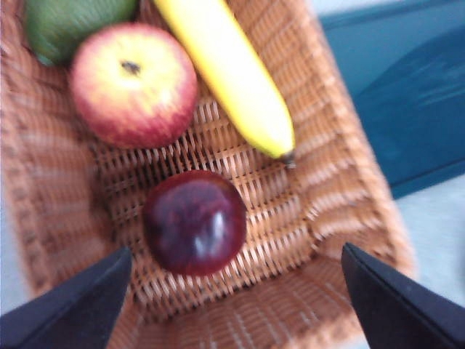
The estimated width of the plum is 2in.
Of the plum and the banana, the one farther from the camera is the banana.
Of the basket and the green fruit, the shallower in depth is the green fruit.
